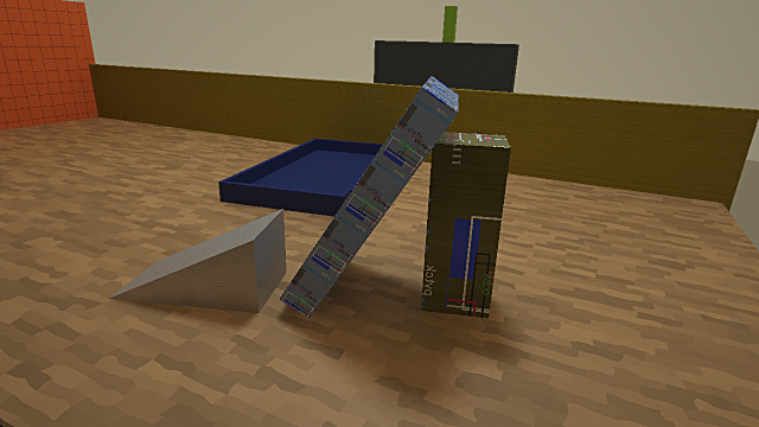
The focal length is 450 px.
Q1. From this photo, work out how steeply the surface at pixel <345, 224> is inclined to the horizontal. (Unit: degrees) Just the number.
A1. 90

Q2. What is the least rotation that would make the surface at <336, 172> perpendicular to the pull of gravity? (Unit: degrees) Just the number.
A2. 0

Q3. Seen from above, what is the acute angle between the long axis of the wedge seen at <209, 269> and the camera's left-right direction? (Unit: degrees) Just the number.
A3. 7

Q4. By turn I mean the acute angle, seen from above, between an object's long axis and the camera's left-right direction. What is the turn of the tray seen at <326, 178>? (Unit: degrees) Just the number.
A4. 74

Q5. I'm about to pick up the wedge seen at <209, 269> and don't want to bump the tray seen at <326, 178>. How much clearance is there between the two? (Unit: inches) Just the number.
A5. 6.6

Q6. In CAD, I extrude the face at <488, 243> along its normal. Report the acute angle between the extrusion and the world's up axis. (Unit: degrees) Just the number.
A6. 90

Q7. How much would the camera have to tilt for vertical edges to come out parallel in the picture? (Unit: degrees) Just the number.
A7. 21

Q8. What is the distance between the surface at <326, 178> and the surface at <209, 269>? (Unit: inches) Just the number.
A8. 15.9

